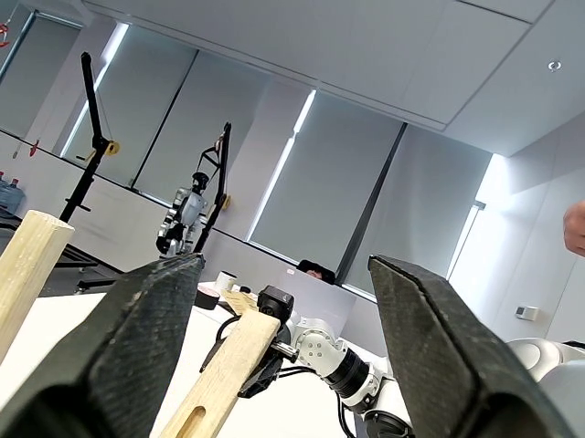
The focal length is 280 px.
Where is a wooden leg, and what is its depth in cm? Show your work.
Pixel: (222, 383)
Endpoints: (205, 369), (238, 391)
Span in pixels = √((238 − 205)² + (391 − 369)²) = 40 px
Physical span ≈ 3.7 cm
Depth = focal length × physical span ÷ span in pixels = 280 × 3.7 ÷ 40 = 25.9 cm
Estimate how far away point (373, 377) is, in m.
0.391
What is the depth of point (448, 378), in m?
0.056
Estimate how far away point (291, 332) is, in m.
0.373
